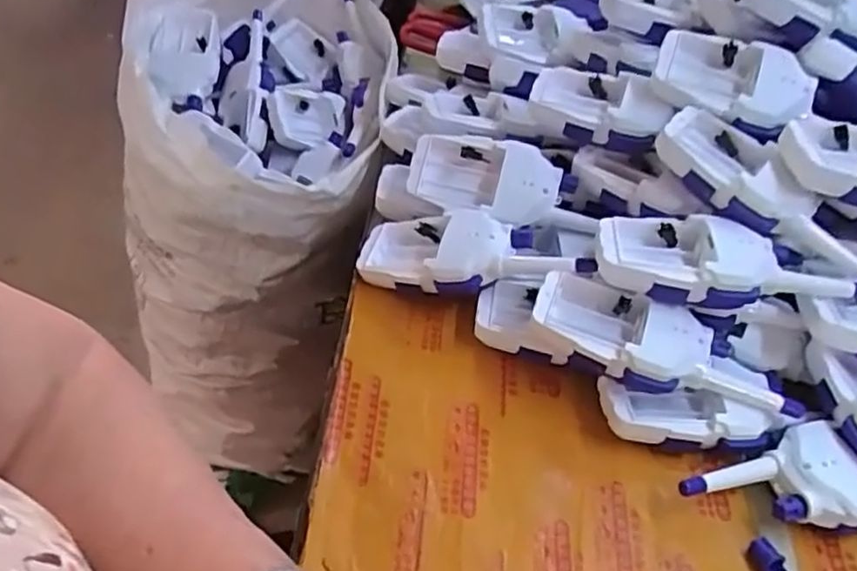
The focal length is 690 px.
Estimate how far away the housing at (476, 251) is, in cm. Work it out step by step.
Edge pixels: (359, 254), (595, 254)
Physical size ~ 16.4 cm
Size in the image = 595 - 359 = 236 px
Depth = focal length * physical size / size in the image = 690 * 16.4 / 236 = 47.9 cm
